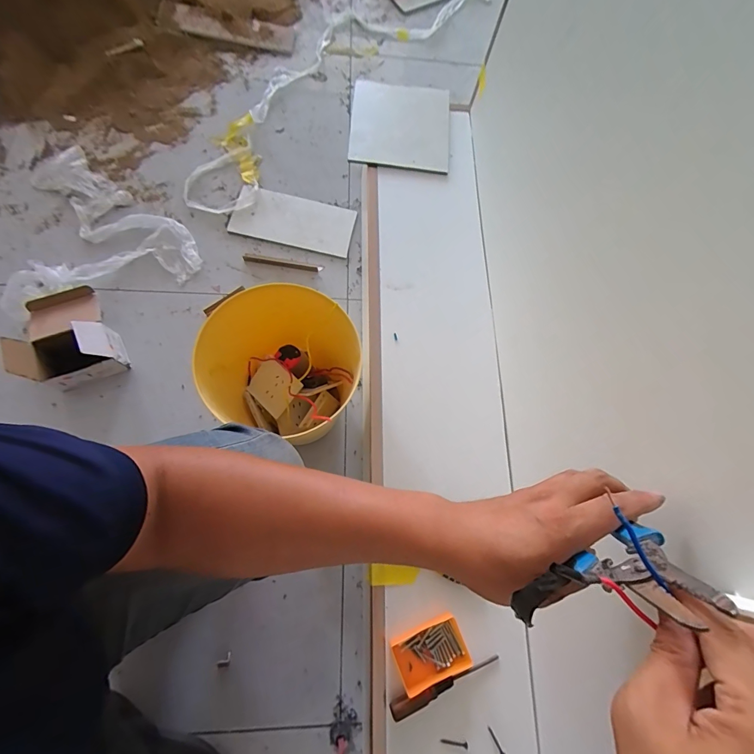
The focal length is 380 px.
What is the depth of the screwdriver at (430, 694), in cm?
49.3
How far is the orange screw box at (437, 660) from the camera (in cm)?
50.8
